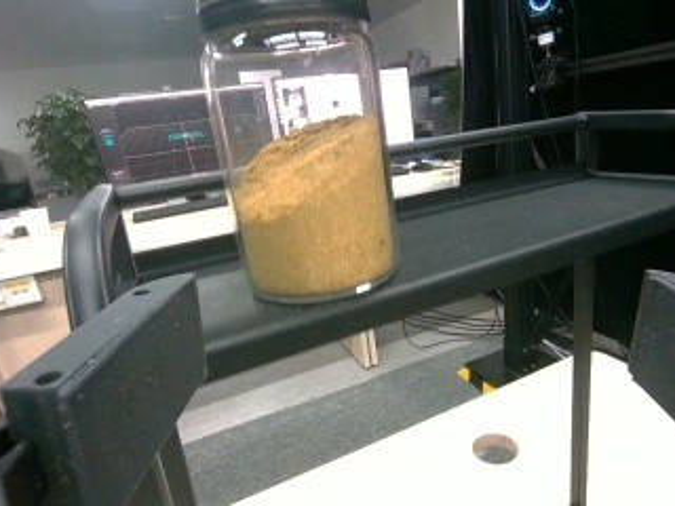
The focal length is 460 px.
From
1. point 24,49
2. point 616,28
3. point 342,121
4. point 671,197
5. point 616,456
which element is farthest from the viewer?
point 24,49

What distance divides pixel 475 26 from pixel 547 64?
21.4 centimetres

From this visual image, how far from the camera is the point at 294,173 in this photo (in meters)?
0.141

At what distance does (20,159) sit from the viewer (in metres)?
4.638

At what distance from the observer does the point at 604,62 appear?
1.050 m

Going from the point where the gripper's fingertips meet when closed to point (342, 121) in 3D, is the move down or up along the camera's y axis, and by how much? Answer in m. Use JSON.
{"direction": "up", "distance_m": 0.048}

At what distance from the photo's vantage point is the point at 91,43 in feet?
14.772

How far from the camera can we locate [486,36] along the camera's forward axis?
1.187 m

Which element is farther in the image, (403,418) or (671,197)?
(403,418)

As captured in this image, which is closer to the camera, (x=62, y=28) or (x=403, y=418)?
(x=403, y=418)

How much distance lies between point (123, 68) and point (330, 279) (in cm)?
531.1

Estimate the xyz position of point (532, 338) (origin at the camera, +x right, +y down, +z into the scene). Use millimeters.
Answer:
(550, 241, 1242)

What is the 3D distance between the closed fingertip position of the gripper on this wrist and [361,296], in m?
0.041

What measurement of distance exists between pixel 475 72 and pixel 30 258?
1318mm

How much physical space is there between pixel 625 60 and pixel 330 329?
118.8 cm

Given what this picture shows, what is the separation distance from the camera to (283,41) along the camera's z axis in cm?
13.5

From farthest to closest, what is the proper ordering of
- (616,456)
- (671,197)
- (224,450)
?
1. (224,450)
2. (616,456)
3. (671,197)

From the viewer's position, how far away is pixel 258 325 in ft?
0.467

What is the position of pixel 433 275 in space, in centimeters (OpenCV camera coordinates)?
(3.4, 0.8, 15.7)

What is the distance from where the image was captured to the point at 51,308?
4.454ft

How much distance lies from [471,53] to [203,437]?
1381 millimetres

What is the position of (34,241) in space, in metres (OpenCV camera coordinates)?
(-0.937, -0.036, 1.512)

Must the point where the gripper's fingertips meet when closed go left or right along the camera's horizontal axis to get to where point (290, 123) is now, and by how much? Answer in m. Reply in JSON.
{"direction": "left", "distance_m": 0.034}

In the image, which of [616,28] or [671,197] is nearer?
[671,197]

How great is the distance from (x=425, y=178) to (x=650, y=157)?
0.756 metres

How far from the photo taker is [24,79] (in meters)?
4.493

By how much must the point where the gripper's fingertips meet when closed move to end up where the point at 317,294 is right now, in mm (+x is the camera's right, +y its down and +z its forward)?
(-26, 6, 38)
